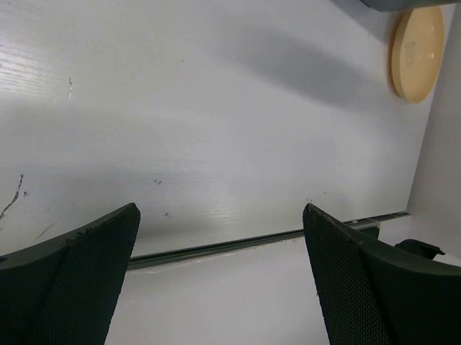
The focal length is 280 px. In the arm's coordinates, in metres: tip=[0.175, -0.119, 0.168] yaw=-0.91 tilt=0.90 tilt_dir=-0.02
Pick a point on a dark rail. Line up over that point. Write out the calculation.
Dark rail: pixel (238, 243)
Spot straight below the gripper: (122, 162)
Offset right in the image ≈ 0.148 m
Offset up in the image ≈ -0.130 m
Image right, in the arm's axes = (cos(yaw), sin(yaw)) = (cos(-0.91), sin(-0.91)) = (0.614, -0.790)
Image up, in the arm's axes = (-sin(yaw), cos(yaw)) = (0.790, 0.614)
Move = offset right × image right + offset up × image up = 0.148 × (0.614, -0.790) + (-0.130) × (0.790, 0.614) = (-0.012, -0.197) m
New position = tip + move = (0.175, -0.119) + (-0.012, -0.197) = (0.163, -0.316) m
Distance to move = √((-0.012)² + (-0.197)²) = 0.197 m
Already lined up (within 0.02 m)? 0.197 ≥ 0.02, so no
